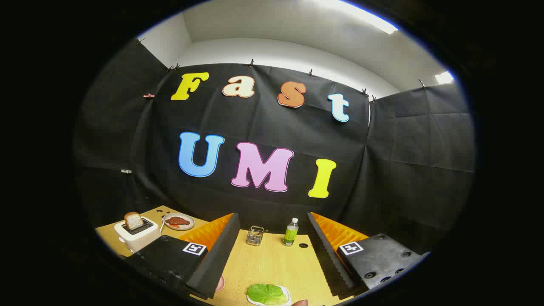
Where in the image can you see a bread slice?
[133, 220]

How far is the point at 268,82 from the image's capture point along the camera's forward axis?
844 mm

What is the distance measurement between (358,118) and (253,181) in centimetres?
94.1

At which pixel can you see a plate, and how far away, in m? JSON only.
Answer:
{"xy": [178, 221], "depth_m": 0.596}

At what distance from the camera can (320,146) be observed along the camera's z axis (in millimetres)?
873

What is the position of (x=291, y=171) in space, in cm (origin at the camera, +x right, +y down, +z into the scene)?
(9.3, 8.7, 84.7)

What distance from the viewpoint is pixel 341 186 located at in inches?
35.09

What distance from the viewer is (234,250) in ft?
1.685

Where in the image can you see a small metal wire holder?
[254,235]

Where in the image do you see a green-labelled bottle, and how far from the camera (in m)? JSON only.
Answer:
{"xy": [291, 232], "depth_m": 0.617}

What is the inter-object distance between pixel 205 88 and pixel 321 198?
122.5cm

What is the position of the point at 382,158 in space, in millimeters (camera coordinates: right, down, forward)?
(767, -3, 790)

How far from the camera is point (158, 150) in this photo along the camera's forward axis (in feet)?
2.493

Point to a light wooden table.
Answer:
(272, 263)

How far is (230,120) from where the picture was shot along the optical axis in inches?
32.16

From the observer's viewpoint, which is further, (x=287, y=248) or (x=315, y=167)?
(x=315, y=167)

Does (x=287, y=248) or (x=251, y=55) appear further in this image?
(x=251, y=55)

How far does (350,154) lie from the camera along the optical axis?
2.950ft

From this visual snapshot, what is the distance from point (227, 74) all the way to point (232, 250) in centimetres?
129.3

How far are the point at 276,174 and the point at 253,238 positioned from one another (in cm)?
44.9

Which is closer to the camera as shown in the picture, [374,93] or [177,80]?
[177,80]

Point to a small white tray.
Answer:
[287,293]

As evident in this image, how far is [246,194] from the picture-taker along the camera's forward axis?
821mm
